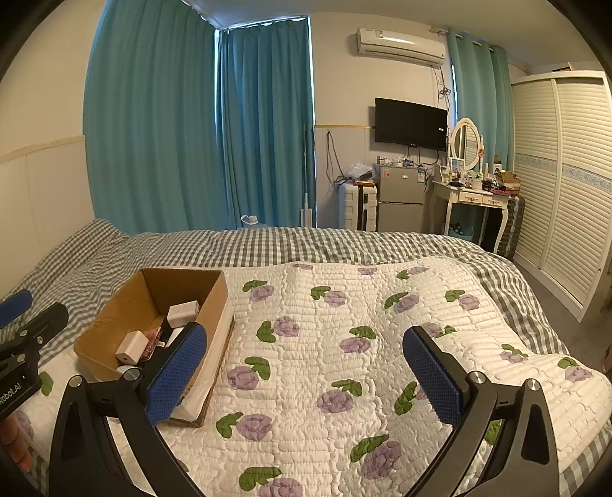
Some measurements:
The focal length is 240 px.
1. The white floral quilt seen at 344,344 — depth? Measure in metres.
0.36
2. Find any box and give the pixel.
114,317
